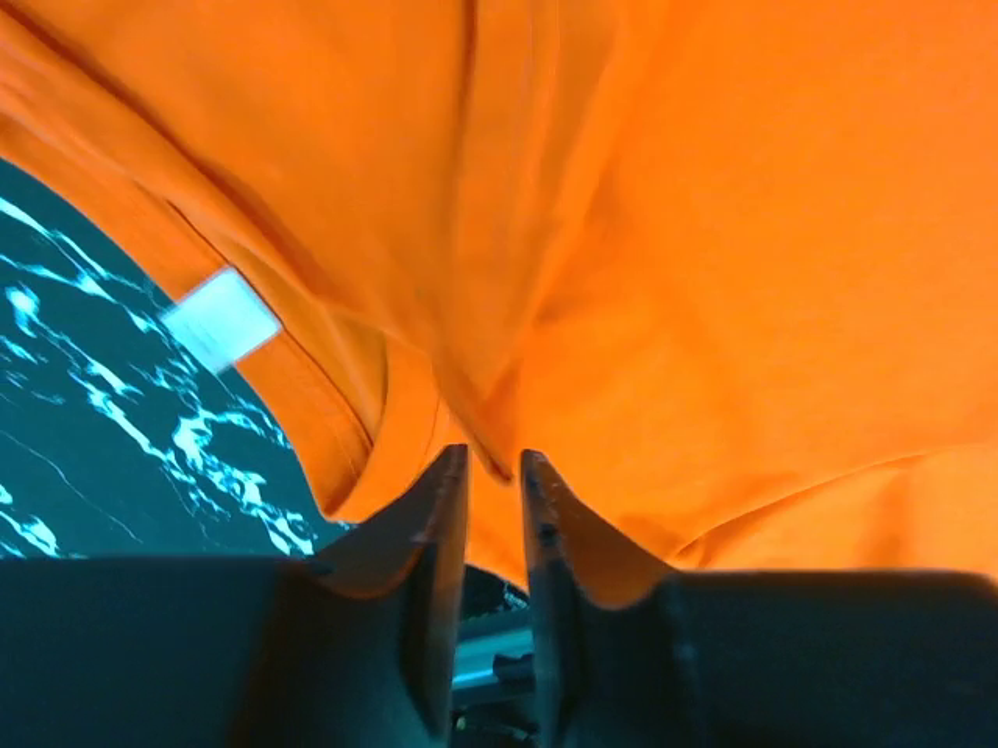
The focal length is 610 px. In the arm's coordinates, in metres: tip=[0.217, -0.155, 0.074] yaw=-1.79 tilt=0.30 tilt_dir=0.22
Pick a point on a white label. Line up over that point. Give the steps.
White label: pixel (225, 317)
Where the gripper would land: (520, 339)
Gap right in the image ≈ -0.101 m
Gap up in the image ≈ 0.002 m
Image right, in the arm's axes = (cos(yaw), sin(yaw)) = (cos(-1.79), sin(-1.79)) = (-0.217, -0.976)
Image up, in the arm's axes = (-sin(yaw), cos(yaw)) = (0.976, -0.217)
Move = gap right × image right + gap up × image up = -0.101 × (-0.217, -0.976) + 0.002 × (0.976, -0.217) = (0.024, 0.098) m
New position = tip + move = (0.217, -0.155) + (0.024, 0.098) = (0.241, -0.057) m
Distance to move = √(0.024² + 0.098²) = 0.101 m
Lined up already (within 0.02 m)? 0.101 ≥ 0.02, so no
